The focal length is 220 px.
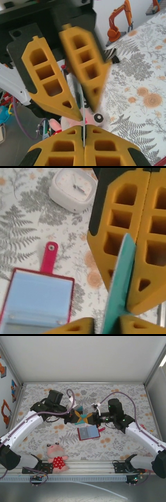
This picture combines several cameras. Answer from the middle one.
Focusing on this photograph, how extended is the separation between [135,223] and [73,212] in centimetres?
37.9

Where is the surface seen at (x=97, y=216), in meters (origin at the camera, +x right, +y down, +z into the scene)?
(0.007, -0.017, 0.104)

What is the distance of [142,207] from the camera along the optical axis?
93mm

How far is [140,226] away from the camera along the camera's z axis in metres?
0.094

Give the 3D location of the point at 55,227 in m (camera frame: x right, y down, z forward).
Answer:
(-0.055, -0.047, 0.435)

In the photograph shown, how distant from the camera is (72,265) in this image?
40.5 centimetres

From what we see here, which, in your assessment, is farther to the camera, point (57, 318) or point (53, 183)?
point (53, 183)

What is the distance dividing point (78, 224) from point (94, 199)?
350mm

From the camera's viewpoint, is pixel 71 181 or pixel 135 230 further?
pixel 71 181

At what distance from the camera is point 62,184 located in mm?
443

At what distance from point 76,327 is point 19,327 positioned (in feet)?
0.889

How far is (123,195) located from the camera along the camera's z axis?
0.341 feet

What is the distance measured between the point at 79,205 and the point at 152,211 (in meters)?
0.357

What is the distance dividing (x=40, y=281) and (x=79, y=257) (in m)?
0.090

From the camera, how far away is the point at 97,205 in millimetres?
105

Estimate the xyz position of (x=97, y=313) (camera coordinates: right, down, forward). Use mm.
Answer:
(26, 107, 373)

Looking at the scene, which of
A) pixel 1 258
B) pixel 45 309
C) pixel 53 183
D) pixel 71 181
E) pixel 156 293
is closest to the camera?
pixel 156 293

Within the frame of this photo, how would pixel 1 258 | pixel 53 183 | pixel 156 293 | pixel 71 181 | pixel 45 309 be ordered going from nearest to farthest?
pixel 156 293 < pixel 45 309 < pixel 1 258 < pixel 53 183 < pixel 71 181

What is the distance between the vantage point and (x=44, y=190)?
1.555 feet

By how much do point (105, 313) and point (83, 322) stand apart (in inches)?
0.40

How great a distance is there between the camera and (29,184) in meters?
0.470

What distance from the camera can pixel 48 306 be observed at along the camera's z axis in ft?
1.146

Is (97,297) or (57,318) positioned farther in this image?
(97,297)
